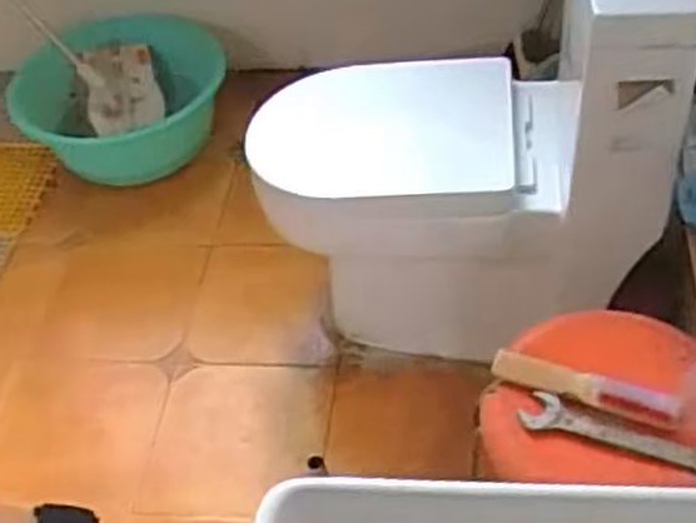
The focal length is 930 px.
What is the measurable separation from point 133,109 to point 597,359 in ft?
4.411

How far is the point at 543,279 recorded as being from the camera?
137.9 centimetres

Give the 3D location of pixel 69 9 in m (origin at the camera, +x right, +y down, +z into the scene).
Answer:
(-0.595, -0.540, 2.025)

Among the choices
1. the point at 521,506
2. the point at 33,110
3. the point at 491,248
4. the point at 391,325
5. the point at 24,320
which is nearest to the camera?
the point at 521,506

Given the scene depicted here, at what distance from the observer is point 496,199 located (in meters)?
1.302

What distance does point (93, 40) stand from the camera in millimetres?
2025

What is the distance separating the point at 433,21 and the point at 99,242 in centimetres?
88.3

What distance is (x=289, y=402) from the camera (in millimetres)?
1605

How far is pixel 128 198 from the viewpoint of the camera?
6.410 feet

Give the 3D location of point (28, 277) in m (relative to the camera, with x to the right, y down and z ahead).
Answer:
(-0.617, 0.030, 1.836)

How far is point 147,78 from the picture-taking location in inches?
80.99

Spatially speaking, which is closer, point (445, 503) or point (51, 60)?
point (445, 503)

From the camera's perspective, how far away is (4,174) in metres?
1.985

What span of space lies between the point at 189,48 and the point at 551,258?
1007mm

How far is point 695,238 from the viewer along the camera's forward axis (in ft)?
4.071

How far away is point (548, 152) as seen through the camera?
4.465 feet

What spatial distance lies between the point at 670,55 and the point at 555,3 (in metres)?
0.974

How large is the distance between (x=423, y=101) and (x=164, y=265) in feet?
2.240

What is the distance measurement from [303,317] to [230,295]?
6.00 inches

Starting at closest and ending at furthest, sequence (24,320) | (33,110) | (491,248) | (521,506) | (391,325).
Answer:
(521,506)
(491,248)
(391,325)
(24,320)
(33,110)

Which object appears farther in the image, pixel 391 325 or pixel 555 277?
pixel 391 325

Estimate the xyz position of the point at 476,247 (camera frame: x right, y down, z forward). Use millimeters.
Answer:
(190, -21, 1369)

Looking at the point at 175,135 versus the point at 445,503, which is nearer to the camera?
the point at 445,503
